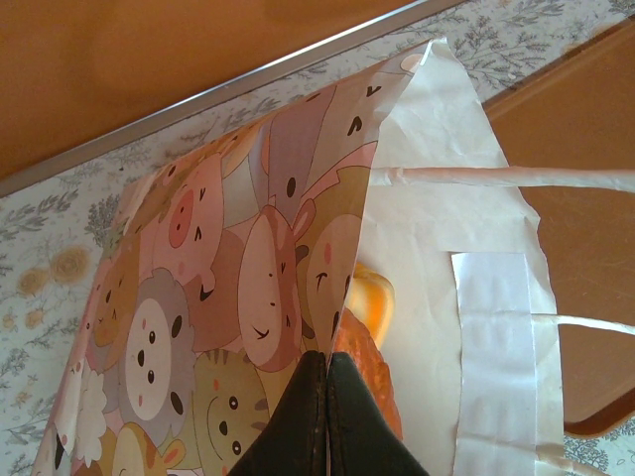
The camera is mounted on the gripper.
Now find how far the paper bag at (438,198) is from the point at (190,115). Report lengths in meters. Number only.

0.337

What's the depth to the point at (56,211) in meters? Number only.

0.408

